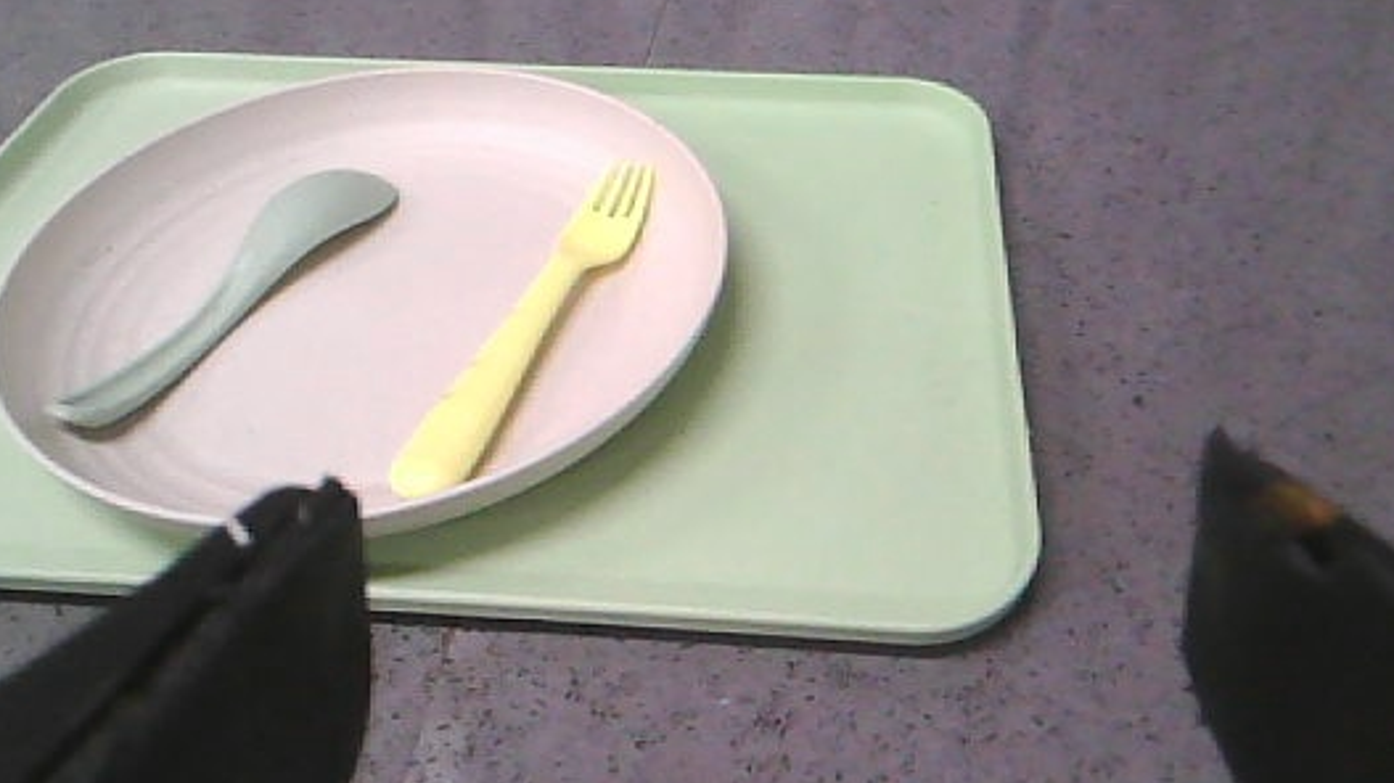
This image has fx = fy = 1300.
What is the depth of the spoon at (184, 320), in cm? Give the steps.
Physical size: about 13.4 cm
Endpoints: (62, 420), (366, 173)
Apparent size = sqrt((366 - 62)^2 + (420 - 173)^2) = 392 px
Depth = focal length * physical size / apparent size = 1300 * 13.4 / 392 = 44.4 cm
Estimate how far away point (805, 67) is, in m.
0.57
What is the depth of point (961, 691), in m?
0.32
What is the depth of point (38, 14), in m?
0.61
